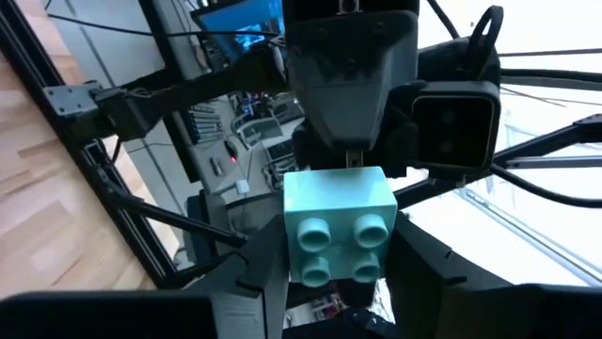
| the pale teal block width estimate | 0.030 metres |
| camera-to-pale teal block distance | 0.082 metres |
